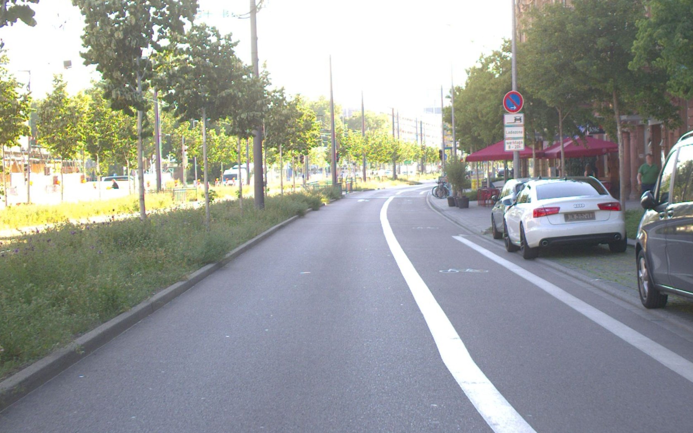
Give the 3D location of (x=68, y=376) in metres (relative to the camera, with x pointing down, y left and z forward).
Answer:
(1.15, 2.01, 10.30)

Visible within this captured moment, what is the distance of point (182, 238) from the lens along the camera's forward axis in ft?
74.2

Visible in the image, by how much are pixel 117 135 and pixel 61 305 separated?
61.6m

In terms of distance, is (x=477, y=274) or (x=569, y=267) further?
(x=569, y=267)

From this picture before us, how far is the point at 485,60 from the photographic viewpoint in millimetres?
72585

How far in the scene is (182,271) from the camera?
63.1ft

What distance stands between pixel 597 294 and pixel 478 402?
313 inches

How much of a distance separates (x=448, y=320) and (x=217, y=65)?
20.3m

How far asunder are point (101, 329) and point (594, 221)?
14.2 m

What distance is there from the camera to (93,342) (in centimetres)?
1159

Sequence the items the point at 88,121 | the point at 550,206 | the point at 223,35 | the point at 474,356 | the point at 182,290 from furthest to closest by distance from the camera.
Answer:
the point at 88,121, the point at 223,35, the point at 550,206, the point at 182,290, the point at 474,356

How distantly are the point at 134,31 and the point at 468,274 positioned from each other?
7.05 m

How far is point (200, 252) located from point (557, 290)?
7.19 meters

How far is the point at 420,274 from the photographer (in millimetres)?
20413

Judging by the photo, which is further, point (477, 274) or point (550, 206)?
point (550, 206)

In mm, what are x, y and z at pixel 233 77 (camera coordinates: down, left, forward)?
(-3360, 2744, 34508)

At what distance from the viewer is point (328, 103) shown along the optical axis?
243 feet

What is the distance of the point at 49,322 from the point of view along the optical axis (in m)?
11.2

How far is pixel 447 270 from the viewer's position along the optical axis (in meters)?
20.9

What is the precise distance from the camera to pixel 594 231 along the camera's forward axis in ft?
82.0

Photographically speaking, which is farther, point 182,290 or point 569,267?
point 569,267

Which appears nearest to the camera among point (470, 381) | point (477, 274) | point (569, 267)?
point (470, 381)

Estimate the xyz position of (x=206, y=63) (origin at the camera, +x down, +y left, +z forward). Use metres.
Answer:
(-3.64, 3.35, 33.94)
